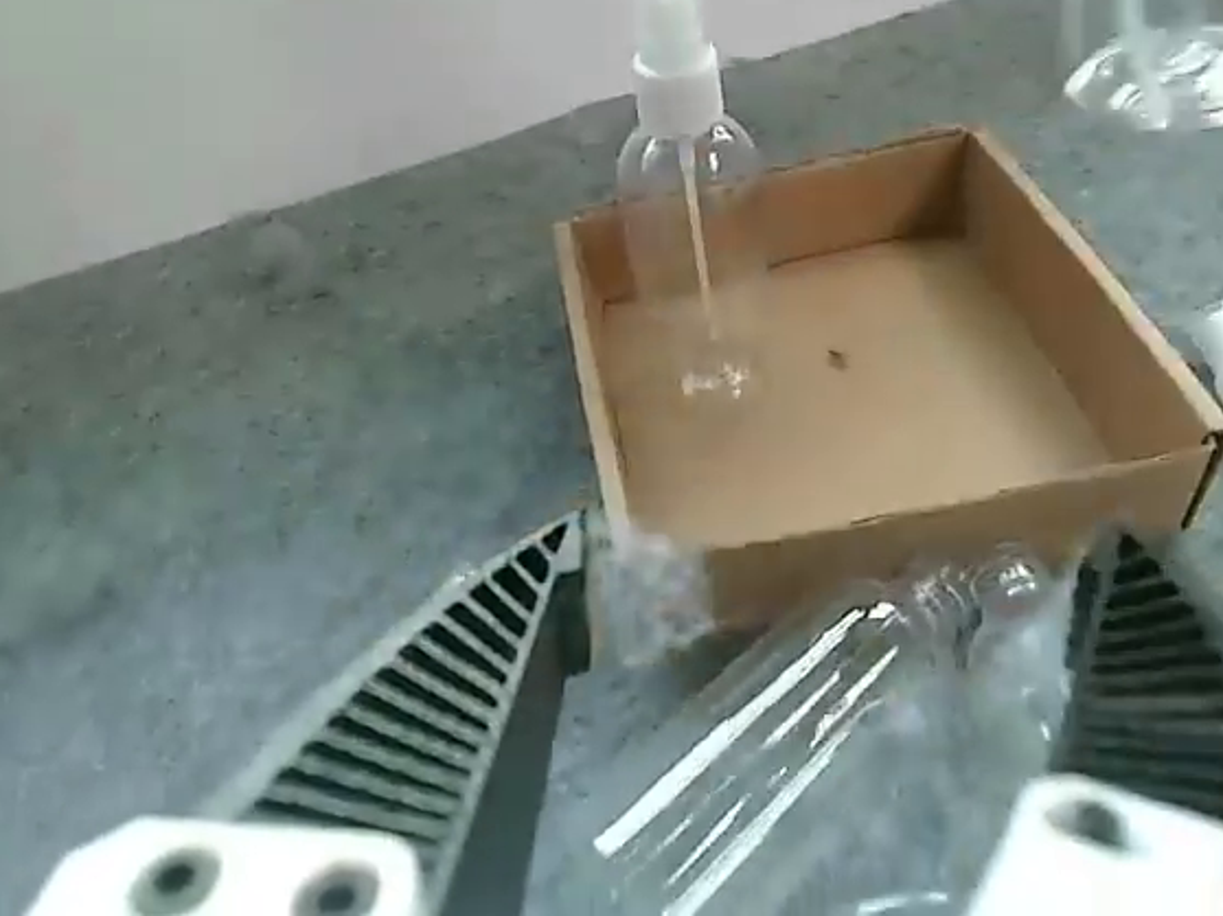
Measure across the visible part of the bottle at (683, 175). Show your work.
Physical size ≈ 4.0 cm
Endpoints: (618, 179), (758, 172)
Apparent size = sqrt((758 - 618)^2 + (179 - 172)^2) = 140 px
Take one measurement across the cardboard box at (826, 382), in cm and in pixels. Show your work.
Physical size ≈ 15.5 cm
Endpoints: (589, 436), (1141, 311)
Apparent size = sqrt((1141 - 589)^2 + (436 - 311)^2) = 566 px
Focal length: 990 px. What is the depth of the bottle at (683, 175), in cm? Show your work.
Depth = focal length * physical size / apparent size = 990 * 4.0 / 140 = 28.3 cm
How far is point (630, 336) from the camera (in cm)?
35.6
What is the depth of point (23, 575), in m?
0.320
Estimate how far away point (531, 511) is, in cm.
30.8
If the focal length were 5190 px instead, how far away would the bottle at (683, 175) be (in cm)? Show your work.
Depth = focal length * physical size / apparent size = 5190 * 4.0 / 140 = 148.3 cm
